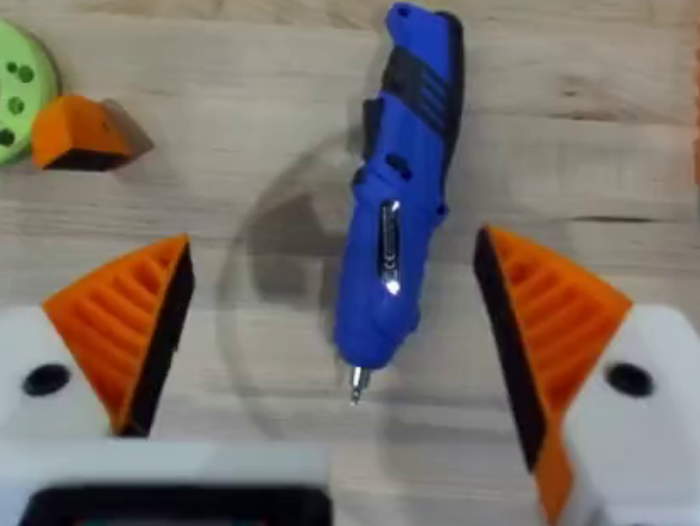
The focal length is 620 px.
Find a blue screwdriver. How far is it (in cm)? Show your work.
Pixel: (411, 114)
Edges: (375, 369), (427, 10)
Span in pixels = sqrt((427 - 375)^2 + (369 - 10)^2) = 363 px
Real span ≈ 20.1 cm
Distance from the camera = focal length * real span / span in pixels = 620 * 20.1 / 363 = 34.3 cm
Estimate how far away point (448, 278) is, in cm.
38.3
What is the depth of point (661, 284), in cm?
38.2
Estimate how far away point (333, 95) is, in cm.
37.7
